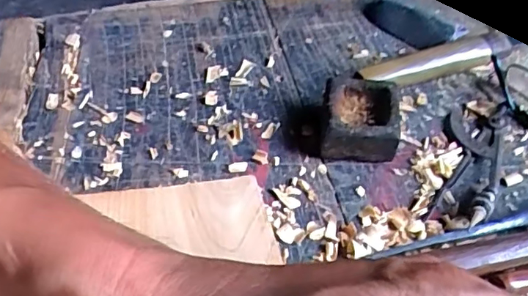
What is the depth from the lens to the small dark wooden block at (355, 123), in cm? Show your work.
Opposite edges: (359, 78), (359, 161)
Physical span across the view ≈ 5.2 cm
Span in pixels = 161 - 78 = 83 px
Focal length ≈ 550 px
Distance from the camera = focal length · physical span / span in pixels = 550 · 5.2 / 83 = 34.5 cm
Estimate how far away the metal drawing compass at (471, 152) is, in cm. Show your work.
Opposite edges: (498, 105), (471, 227)
Physical span across the view ≈ 7.7 cm
Span in pixels = √((498 - 471)² + (227 - 105)²) = 125 px
Distance from the camera = focal length · physical span / span in pixels = 550 · 7.7 / 125 = 33.9 cm
